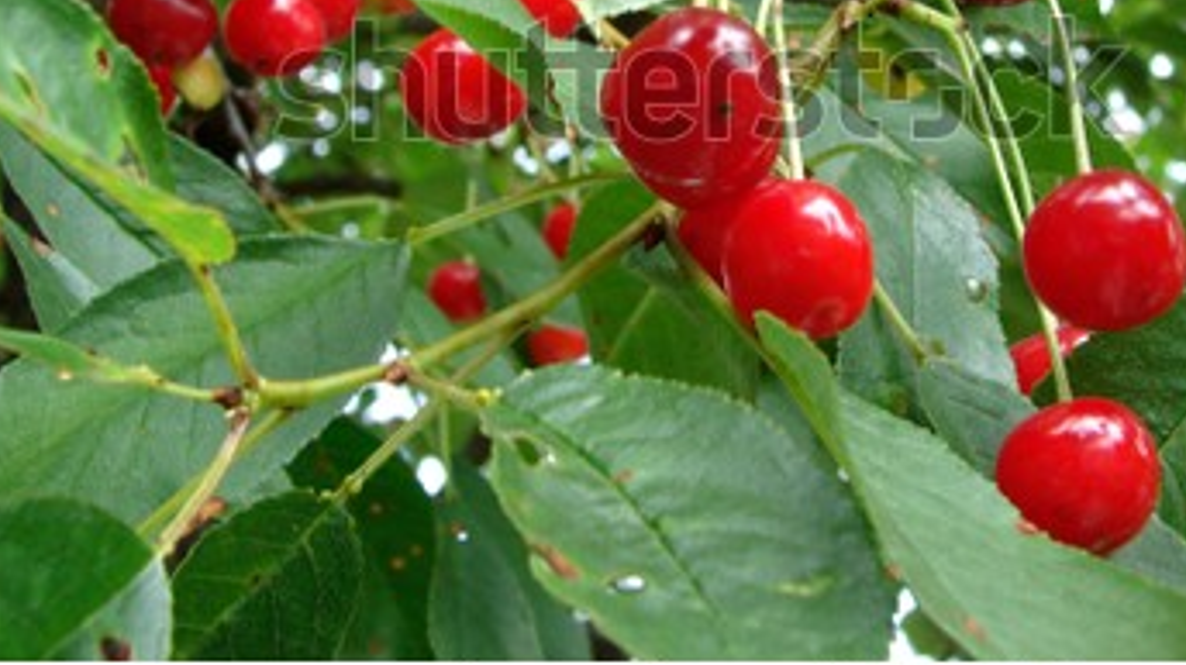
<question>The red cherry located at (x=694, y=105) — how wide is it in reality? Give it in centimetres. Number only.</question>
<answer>1.9</answer>
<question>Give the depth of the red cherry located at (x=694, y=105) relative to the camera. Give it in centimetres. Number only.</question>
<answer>30.3</answer>
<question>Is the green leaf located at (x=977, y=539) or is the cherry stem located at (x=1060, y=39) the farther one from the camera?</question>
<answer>cherry stem</answer>
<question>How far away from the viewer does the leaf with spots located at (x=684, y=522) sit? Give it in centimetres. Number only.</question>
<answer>28.3</answer>
